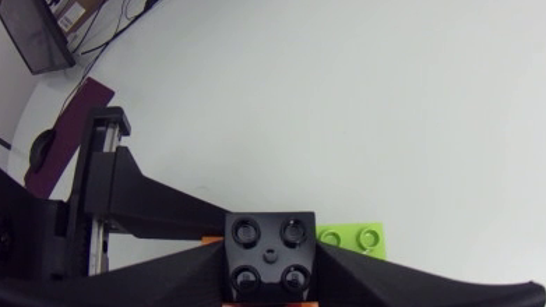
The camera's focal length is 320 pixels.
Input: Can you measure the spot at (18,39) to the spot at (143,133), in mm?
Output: 919 millimeters.
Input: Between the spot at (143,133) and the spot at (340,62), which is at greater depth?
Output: The spot at (143,133).
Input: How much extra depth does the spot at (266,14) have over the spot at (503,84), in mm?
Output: 237 millimeters.
